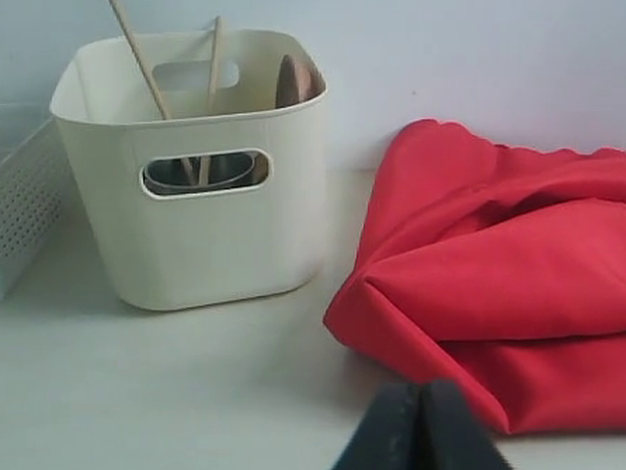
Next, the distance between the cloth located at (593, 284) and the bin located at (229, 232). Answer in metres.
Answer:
0.242
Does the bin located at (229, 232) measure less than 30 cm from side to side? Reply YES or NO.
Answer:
YES
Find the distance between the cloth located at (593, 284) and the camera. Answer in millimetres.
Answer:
440
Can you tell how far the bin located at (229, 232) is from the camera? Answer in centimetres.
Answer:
46.7
